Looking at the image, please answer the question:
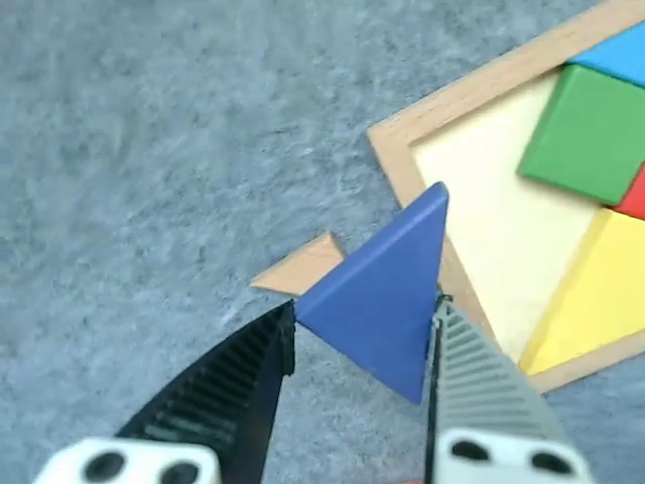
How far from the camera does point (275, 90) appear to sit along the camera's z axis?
0.149 m

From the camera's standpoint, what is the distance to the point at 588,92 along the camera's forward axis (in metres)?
0.137

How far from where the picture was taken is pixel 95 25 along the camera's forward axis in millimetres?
144

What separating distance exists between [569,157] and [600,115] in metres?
0.015

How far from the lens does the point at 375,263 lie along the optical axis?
0.106 metres

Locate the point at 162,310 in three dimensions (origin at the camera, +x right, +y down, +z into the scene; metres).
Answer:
(-0.063, 0.027, 0.180)

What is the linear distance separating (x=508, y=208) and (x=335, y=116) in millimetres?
68

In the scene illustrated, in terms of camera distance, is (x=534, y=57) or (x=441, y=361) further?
(x=534, y=57)

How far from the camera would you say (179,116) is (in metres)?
0.154

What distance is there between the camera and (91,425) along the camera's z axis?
0.660ft

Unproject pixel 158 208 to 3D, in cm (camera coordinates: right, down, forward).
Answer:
(-5.9, -1.2, 16.5)

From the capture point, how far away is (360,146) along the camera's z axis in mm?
155

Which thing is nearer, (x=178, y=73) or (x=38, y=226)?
(x=178, y=73)

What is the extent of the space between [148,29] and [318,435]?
0.556 ft

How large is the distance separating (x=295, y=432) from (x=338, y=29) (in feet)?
0.526

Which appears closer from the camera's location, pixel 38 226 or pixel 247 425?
pixel 247 425

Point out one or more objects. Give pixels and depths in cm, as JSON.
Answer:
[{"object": "dark blue triangle", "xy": [388, 283], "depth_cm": 10.9}, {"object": "wooden tray", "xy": [395, 162], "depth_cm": 14.8}]

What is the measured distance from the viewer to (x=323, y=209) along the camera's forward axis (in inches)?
6.42
